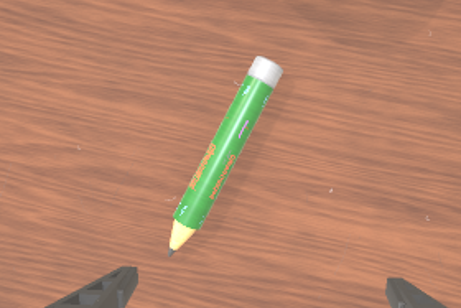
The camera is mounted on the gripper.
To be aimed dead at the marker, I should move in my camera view up.
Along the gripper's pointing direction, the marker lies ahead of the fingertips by 8.3 centimeters.
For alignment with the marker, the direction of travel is left.
